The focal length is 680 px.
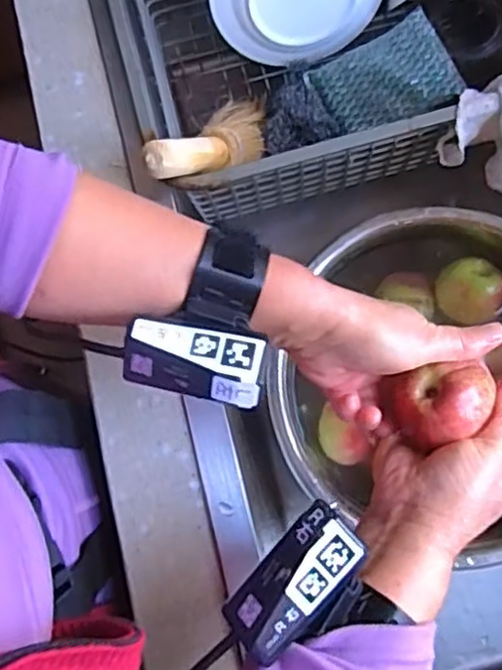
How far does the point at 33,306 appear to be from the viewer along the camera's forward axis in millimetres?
339

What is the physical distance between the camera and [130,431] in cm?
45.9

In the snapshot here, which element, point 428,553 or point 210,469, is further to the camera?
point 210,469

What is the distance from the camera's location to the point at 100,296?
33.7 centimetres

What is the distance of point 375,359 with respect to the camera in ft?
1.195

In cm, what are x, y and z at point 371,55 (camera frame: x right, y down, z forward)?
(10.4, -24.2, 55.1)

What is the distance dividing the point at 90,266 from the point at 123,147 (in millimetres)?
188

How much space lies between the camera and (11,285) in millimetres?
329

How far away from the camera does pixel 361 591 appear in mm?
343

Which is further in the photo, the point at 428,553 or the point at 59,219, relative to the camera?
the point at 428,553

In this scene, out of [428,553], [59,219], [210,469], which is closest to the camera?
[59,219]

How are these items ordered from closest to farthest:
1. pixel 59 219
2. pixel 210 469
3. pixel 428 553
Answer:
pixel 59 219, pixel 428 553, pixel 210 469

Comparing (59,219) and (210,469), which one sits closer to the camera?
(59,219)

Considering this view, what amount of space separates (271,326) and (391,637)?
15.6 cm

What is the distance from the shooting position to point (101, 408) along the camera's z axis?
0.464m

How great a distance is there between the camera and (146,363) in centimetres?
33.2

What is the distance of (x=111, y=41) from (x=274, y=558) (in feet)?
1.241

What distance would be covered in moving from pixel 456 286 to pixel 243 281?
29.2 centimetres

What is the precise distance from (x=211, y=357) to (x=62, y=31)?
1.055 ft

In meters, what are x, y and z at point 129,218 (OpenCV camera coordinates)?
(-0.058, -0.059, 0.332)

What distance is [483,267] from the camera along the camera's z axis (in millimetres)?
579

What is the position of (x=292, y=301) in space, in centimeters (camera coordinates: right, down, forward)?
(2.2, -2.0, 35.1)

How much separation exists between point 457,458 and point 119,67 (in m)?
0.357
